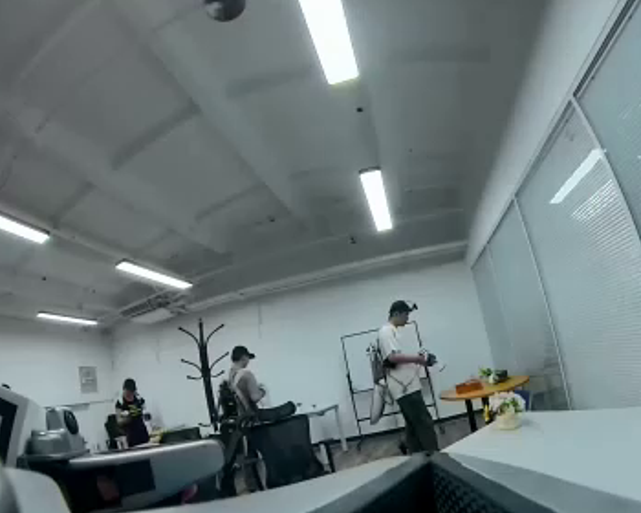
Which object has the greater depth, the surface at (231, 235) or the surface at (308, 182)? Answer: the surface at (231, 235)
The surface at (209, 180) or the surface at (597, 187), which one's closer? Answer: the surface at (597, 187)
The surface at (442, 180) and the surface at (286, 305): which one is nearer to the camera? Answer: the surface at (442, 180)
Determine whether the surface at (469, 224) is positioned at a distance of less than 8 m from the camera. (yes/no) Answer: yes
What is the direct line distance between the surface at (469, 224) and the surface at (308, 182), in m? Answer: 2.48 m
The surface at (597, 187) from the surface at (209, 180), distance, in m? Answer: 4.35 m
